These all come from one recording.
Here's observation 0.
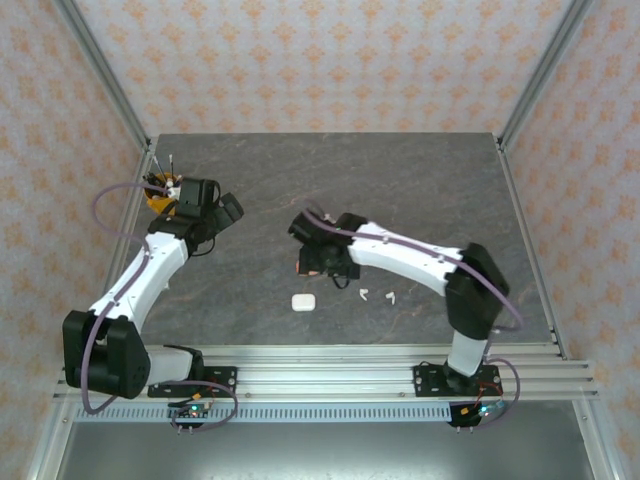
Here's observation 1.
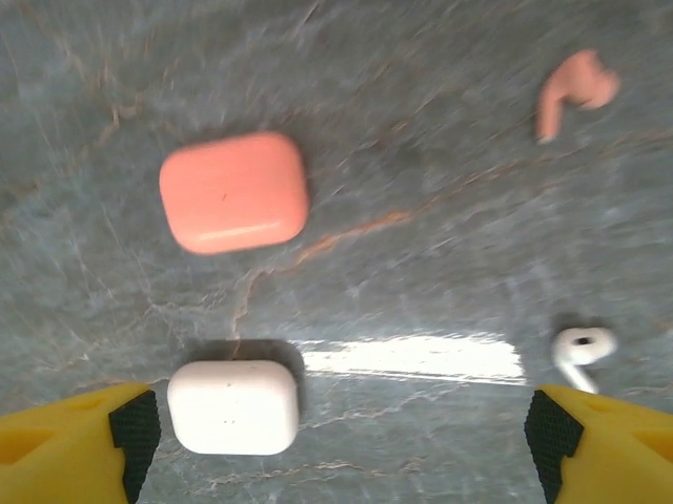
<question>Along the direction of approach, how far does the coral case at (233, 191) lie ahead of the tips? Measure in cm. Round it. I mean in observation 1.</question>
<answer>9</answer>
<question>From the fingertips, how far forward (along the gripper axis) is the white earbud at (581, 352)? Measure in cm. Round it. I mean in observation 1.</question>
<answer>6</answer>
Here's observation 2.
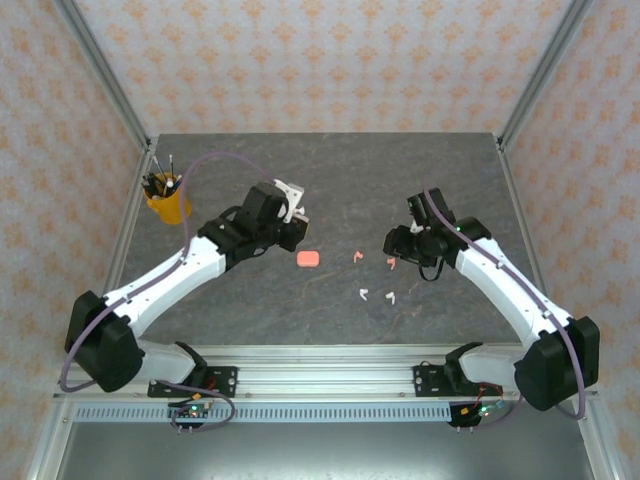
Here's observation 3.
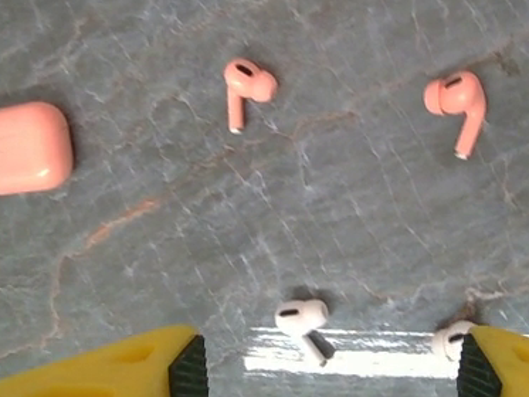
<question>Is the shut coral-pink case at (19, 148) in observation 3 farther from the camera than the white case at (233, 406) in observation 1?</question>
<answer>yes</answer>
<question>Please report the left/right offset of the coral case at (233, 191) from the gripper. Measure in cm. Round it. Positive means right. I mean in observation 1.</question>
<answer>-4</answer>
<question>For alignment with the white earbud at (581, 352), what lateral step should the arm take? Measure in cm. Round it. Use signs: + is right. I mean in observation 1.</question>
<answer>10</answer>
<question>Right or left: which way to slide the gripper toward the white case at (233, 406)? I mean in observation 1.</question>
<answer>left</answer>
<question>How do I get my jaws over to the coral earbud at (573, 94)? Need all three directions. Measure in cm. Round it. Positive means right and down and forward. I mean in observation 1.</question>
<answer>[9, -6, 9]</answer>
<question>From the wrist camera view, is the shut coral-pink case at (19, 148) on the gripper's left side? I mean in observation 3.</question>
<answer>yes</answer>
